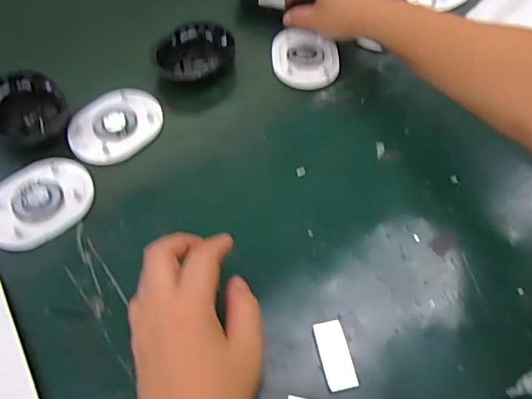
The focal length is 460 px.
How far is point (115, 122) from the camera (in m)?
0.432
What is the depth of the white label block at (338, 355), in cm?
31.8
